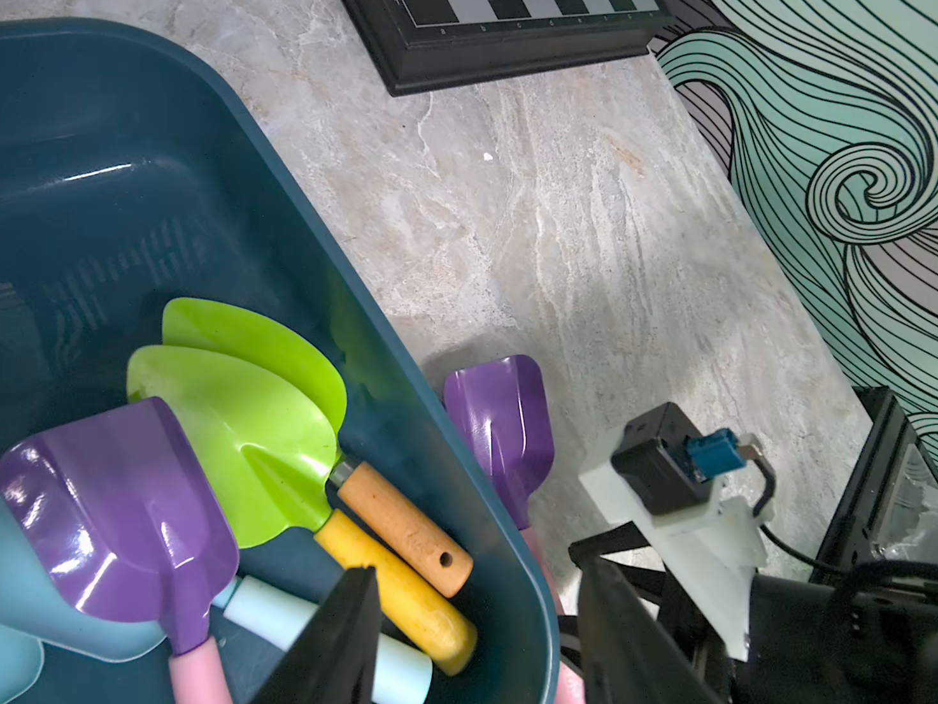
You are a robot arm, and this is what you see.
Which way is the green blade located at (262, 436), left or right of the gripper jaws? left
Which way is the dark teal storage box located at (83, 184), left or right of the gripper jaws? left
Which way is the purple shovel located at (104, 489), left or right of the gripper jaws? left
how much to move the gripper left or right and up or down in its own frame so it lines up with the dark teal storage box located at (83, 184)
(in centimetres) 20.2 centimetres to the left; 5.5 centimetres up
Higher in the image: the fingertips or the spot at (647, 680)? the fingertips
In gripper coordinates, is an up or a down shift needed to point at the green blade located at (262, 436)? down
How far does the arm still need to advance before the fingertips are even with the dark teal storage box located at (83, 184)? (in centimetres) 16.6 centimetres
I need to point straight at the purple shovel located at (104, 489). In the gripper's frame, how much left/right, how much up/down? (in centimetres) 14.9 centimetres to the left; 4.0 centimetres down
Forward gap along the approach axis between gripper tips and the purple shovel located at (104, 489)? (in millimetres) 64 millimetres
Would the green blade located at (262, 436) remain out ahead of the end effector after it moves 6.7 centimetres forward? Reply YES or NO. YES
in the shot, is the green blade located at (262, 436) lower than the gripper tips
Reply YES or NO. NO
